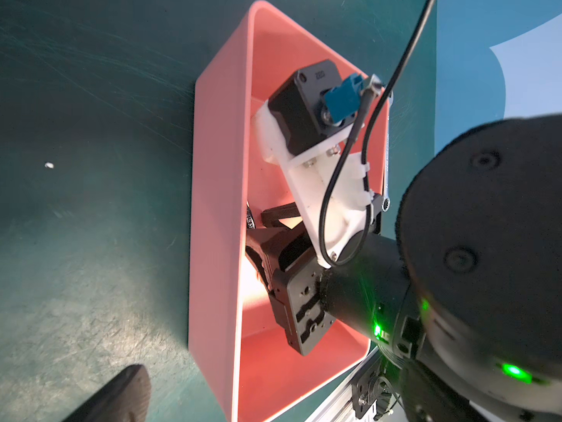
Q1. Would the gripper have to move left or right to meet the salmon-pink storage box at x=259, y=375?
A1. left

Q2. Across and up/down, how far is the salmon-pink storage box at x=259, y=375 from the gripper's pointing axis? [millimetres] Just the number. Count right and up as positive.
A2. [-14, -110]

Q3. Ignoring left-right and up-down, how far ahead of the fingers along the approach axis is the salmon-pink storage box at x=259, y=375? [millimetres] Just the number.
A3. 61

